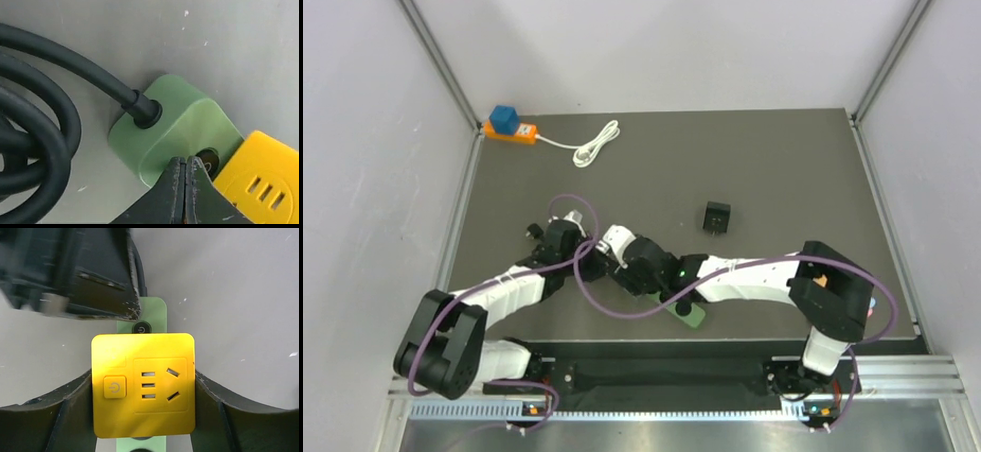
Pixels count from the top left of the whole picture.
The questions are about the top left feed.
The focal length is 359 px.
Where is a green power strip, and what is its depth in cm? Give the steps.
Position in the image: (177, 124)
Endpoints: (137, 176), (211, 99)
Apparent size = √((211 − 137)² + (176 − 99)²) = 107 px
Actual size ≈ 4.3 cm
Distance from the camera = focal length × actual size / apparent size = 359 × 4.3 / 107 = 14.4 cm
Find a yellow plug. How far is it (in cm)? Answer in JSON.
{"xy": [296, 192], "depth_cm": 13.8}
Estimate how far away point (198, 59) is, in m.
0.181
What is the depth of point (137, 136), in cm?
14.7
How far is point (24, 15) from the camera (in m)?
0.119
